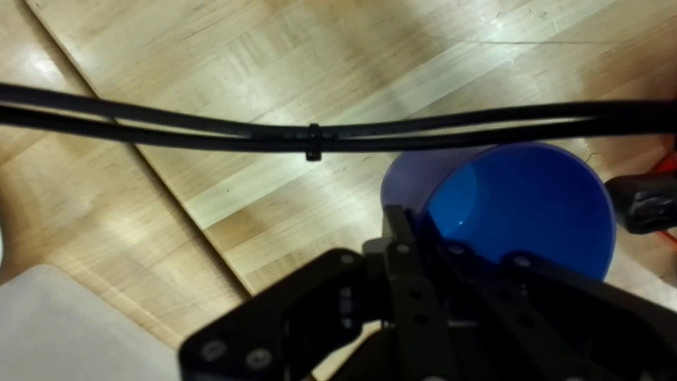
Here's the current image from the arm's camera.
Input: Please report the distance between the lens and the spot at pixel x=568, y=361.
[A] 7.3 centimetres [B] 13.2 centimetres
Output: A
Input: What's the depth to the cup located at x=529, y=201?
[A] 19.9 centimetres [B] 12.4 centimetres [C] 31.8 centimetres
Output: A
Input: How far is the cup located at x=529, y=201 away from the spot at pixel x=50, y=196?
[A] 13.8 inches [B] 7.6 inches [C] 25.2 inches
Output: A
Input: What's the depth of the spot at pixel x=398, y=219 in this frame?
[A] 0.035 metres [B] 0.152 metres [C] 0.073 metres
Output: B
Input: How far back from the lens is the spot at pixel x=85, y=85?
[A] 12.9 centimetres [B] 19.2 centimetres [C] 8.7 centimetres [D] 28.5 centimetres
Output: D
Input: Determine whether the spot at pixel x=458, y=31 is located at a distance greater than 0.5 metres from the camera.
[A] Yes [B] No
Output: B
